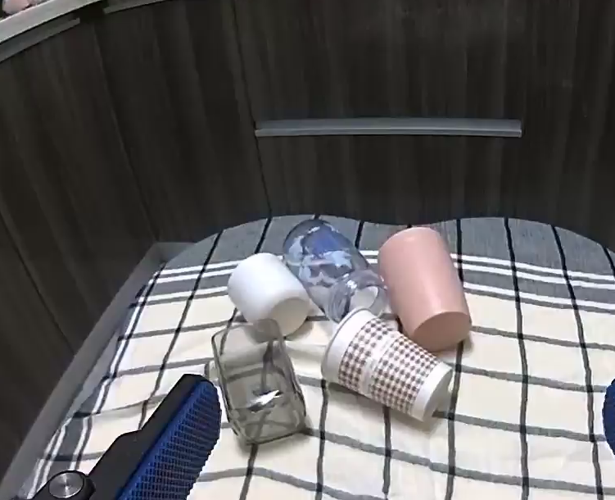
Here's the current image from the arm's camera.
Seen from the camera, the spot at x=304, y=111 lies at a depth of 1089 mm.
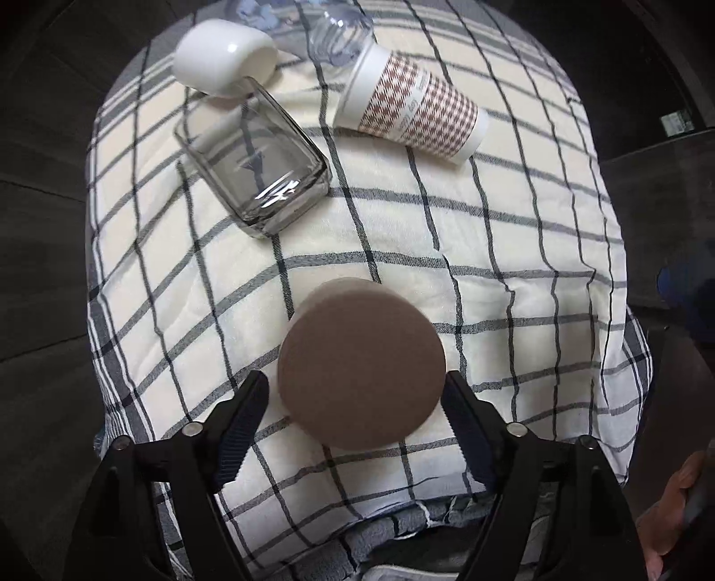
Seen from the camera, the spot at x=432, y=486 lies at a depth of 223 mm.
